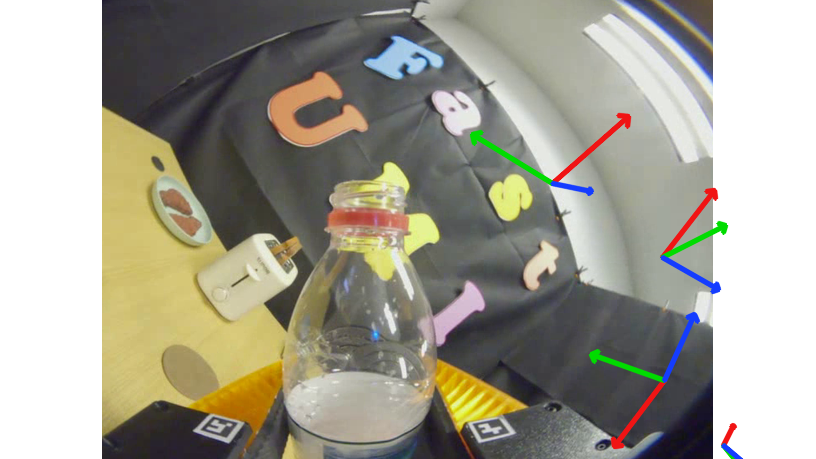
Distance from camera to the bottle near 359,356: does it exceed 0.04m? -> yes
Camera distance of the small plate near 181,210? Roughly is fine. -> Its depth is about 0.49m.
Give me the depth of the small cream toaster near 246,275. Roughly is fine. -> Approximately 0.42m.
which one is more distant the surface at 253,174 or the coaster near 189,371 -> Probably the surface at 253,174.
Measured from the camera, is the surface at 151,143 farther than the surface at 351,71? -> no
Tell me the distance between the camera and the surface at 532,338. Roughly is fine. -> Estimated at 1.13m.
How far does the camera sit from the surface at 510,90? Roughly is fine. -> 1.36m from the camera.
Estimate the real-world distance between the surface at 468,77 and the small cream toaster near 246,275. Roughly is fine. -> My estimate is 1.38m.
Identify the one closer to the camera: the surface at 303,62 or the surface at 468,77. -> The surface at 303,62, I think.
